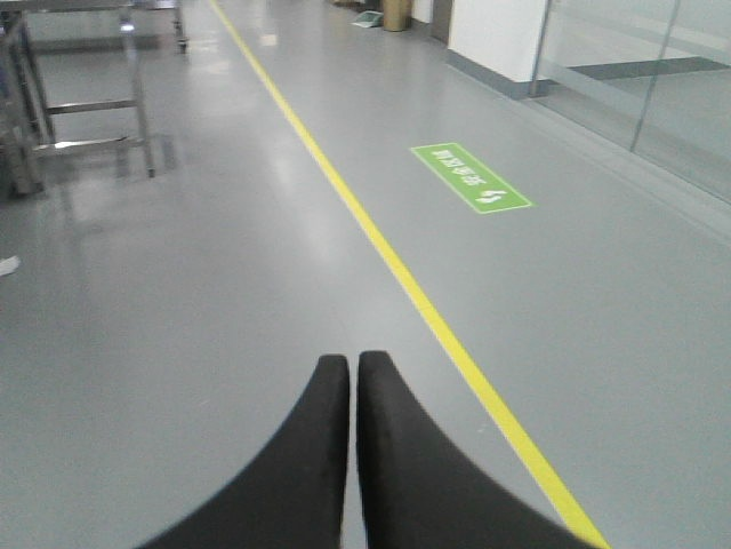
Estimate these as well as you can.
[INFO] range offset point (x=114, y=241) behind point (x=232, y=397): 2 ft
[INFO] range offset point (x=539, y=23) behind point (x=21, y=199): 3 ft
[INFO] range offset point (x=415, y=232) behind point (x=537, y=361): 2 ft
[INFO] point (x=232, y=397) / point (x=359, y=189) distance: 4 ft
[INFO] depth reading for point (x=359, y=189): 8 ft
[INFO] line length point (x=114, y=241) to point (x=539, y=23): 9 ft
